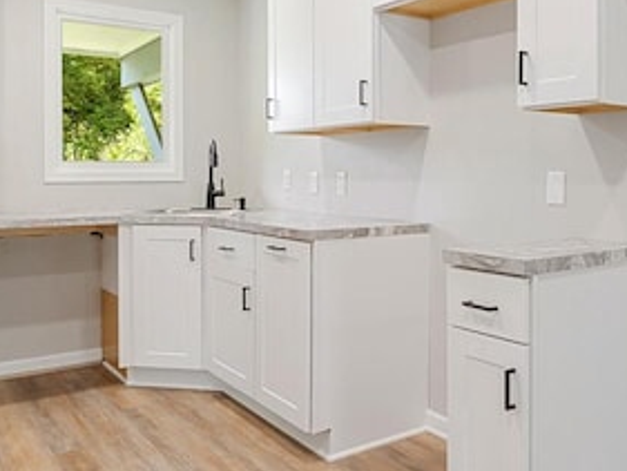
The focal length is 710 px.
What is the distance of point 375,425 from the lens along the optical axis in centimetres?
302

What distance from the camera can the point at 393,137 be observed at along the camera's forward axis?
3.33 meters

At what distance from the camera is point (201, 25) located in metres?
4.62

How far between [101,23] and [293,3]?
146 centimetres

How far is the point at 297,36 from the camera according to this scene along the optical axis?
346 cm

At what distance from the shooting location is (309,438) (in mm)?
2990

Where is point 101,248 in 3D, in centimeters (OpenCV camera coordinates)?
(-125, 7, 430)

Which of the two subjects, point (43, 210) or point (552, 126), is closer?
point (552, 126)

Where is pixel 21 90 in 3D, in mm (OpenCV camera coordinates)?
(-1661, -837, 4086)

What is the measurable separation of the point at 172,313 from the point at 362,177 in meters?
1.19

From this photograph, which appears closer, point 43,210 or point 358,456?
point 358,456

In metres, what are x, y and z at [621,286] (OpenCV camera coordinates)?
(0.92, 0.15, 2.09)

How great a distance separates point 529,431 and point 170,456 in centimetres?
158

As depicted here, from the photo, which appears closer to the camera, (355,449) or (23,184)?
(355,449)

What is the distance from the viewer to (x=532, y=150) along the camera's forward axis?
2.60m

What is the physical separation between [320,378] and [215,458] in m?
0.52

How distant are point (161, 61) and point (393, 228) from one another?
2329 millimetres

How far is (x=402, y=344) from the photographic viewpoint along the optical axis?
309cm

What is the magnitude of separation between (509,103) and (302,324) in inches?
47.4

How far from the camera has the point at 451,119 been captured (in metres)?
2.99

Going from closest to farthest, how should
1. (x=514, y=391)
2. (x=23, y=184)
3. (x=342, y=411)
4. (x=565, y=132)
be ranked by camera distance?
(x=514, y=391) → (x=565, y=132) → (x=342, y=411) → (x=23, y=184)

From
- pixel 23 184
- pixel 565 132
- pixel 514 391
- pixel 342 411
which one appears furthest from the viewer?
pixel 23 184

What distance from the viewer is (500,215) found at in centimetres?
276
